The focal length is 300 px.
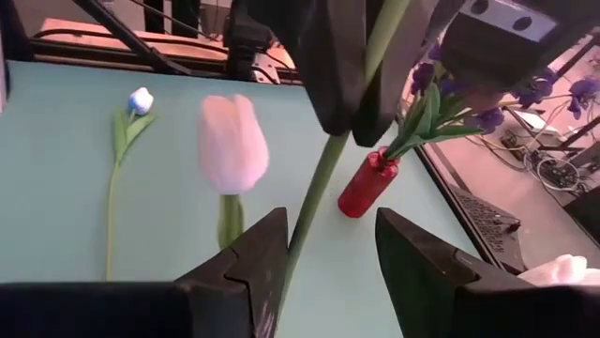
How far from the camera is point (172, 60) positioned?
58.7 centimetres

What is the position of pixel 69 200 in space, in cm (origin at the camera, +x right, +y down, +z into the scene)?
(-30.4, 3.8, 38.6)

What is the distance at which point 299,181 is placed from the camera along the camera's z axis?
20.83 inches

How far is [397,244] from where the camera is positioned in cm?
8.7

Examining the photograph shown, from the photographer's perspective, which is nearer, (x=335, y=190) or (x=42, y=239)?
(x=42, y=239)

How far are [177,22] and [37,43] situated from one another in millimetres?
272

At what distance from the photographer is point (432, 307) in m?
0.070

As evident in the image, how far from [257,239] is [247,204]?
0.398 m

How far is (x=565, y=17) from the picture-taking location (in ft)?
0.422

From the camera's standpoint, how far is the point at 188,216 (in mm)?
425

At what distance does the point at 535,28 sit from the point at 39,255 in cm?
48.1

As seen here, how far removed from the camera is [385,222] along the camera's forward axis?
0.316 feet

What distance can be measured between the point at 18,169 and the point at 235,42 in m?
0.379

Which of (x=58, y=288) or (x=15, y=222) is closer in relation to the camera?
(x=58, y=288)

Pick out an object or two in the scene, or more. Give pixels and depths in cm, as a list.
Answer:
- red vase (367, 184): 46.4 cm

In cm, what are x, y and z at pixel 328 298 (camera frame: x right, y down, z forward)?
(3.2, 17.5, 41.6)

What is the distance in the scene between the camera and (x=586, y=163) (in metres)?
2.459

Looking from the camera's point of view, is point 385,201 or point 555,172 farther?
point 555,172
